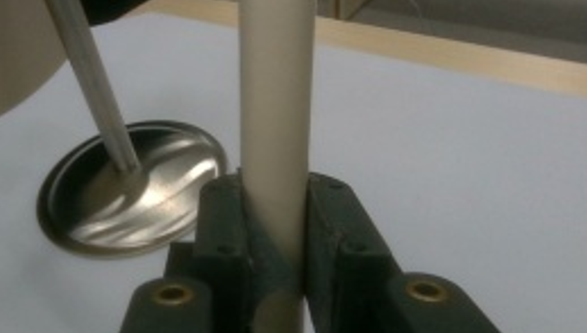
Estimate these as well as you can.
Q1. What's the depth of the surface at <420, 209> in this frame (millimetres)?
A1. 329 millimetres

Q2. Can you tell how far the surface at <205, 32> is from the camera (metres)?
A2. 0.52 metres

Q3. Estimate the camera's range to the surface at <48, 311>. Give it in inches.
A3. 11 inches

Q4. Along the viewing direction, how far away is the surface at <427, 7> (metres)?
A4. 1.87 metres

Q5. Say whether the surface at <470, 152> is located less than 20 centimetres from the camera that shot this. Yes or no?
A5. no

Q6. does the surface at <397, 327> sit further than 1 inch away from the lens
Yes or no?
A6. yes

